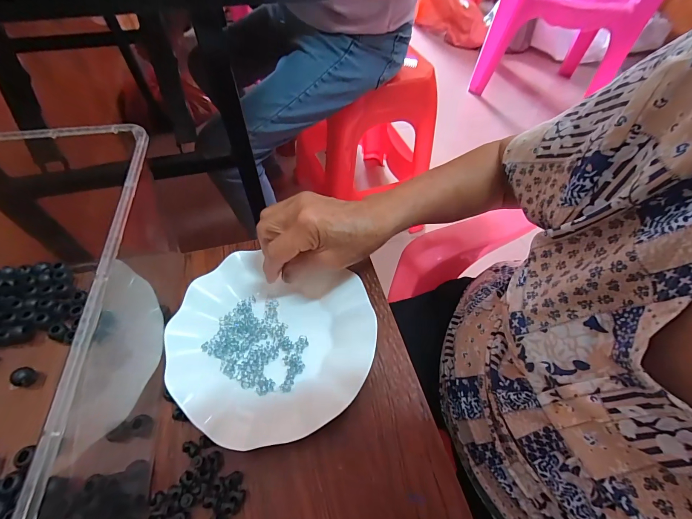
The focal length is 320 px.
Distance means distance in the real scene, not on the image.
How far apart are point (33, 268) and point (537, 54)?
8.075 feet

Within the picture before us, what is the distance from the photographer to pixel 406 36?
62.8 cm

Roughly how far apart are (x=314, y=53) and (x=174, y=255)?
472mm

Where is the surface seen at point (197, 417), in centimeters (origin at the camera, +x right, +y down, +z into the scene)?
(-11.7, 12.4, 25.0)

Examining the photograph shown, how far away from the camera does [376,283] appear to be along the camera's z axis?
1.150 feet

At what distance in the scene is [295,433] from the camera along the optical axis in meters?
0.247

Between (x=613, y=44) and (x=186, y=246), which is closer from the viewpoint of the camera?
(x=186, y=246)

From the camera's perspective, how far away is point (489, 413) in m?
0.299

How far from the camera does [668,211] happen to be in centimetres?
18.6

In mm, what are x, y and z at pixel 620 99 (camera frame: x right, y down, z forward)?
(185, -107, 215)

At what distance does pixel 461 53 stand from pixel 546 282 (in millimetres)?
2215

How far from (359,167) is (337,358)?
1.042 metres

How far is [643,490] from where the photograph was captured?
0.629 ft

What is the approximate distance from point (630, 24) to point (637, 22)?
0.023 meters

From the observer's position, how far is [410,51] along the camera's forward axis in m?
0.755

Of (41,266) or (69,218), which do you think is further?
(69,218)

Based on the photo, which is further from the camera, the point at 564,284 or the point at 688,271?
the point at 564,284

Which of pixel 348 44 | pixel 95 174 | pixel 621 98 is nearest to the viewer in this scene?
pixel 621 98

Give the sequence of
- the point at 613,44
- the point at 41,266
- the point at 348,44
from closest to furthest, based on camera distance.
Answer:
1. the point at 41,266
2. the point at 348,44
3. the point at 613,44

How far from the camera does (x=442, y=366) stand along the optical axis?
376 millimetres

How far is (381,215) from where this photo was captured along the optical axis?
0.941ft

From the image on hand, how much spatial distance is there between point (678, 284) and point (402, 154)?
92.9 cm

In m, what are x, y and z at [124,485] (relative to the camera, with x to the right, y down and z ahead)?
(-0.164, 0.168, 0.236)
